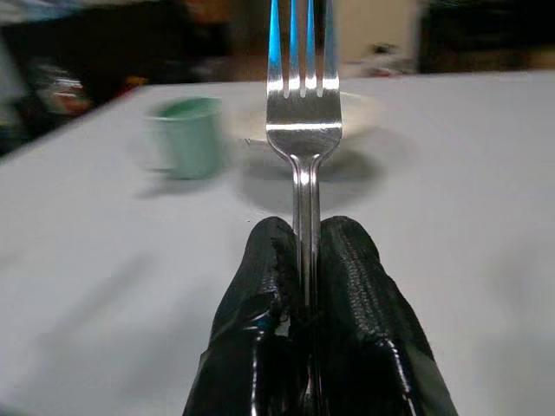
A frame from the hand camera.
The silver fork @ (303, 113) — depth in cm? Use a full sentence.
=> The camera's distance to the silver fork @ (303, 113) comes out to 12.0 centimeters.
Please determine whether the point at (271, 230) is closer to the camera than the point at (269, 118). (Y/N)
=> Y
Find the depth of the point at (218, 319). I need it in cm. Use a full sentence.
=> The range from the camera to the point at (218, 319) is 6.5 centimeters.
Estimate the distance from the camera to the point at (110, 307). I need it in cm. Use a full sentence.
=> The range from the camera to the point at (110, 307) is 25.7 centimeters.
